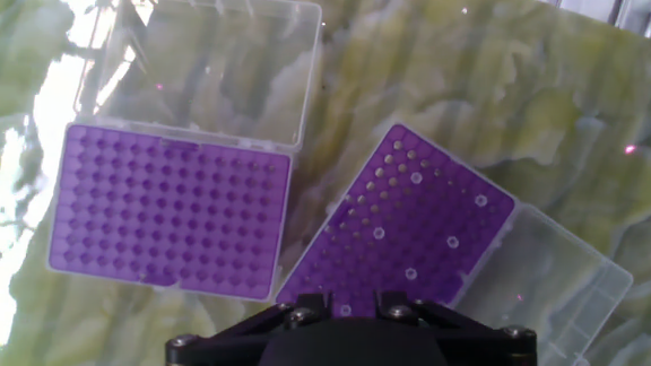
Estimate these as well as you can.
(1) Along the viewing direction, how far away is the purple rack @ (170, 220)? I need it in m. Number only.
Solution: 0.272
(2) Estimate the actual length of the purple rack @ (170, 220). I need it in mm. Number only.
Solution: 119
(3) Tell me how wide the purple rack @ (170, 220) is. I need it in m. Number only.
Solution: 0.077
